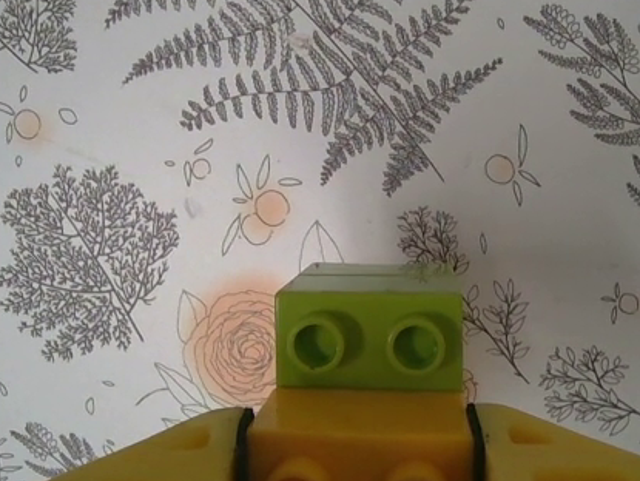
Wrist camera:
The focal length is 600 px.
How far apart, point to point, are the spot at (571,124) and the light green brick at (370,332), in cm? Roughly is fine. 10 centimeters
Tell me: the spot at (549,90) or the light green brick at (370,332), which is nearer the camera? The light green brick at (370,332)
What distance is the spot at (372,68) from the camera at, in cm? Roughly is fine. 17 centimeters
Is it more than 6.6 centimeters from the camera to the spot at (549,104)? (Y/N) Y
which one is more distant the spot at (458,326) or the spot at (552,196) The spot at (552,196)
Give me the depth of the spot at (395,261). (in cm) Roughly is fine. 18 centimeters
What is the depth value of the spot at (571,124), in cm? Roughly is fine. 16 centimeters
